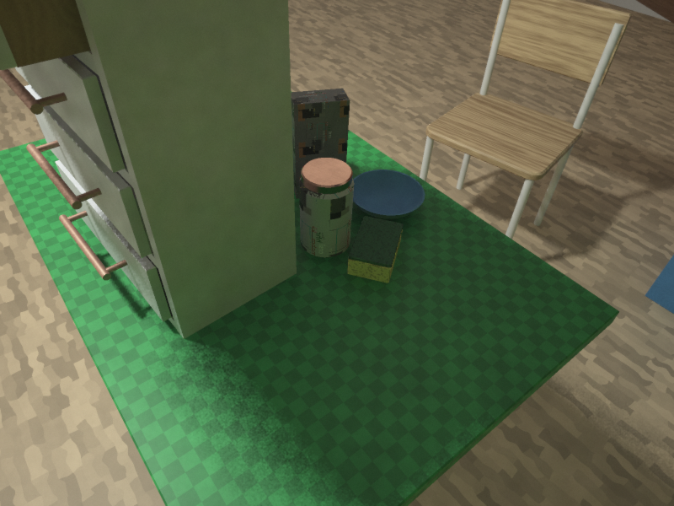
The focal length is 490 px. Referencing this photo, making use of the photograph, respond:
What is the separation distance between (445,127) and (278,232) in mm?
1261

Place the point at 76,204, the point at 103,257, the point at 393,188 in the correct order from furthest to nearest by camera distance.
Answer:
the point at 393,188 → the point at 103,257 → the point at 76,204

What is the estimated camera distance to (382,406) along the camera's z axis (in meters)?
0.58

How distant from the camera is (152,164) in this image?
0.47m

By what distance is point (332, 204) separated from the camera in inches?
26.92

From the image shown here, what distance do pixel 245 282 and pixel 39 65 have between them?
0.34m

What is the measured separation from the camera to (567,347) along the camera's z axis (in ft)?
2.15

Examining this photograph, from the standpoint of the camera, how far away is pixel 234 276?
64.2 centimetres

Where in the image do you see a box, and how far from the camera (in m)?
(318,127), 0.780 m

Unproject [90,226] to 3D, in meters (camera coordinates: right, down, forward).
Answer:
(-0.374, -0.040, 0.745)

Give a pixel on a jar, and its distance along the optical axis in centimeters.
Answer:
(325, 207), 68.6 centimeters

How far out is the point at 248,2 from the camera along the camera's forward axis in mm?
447

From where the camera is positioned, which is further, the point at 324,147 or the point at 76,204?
the point at 324,147

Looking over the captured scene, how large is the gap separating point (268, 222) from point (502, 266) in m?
0.38

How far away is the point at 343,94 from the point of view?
772 mm

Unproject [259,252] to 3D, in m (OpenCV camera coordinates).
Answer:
(-0.102, -0.001, 0.651)

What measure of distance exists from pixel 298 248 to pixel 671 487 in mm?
1270

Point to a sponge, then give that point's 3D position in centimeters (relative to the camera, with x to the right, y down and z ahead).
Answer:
(375, 249), at (5.7, -0.6, 72.3)

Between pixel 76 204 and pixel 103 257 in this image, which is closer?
pixel 76 204

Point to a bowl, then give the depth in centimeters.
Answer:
(387, 193), 88.1 centimeters

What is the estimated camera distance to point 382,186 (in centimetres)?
88.8
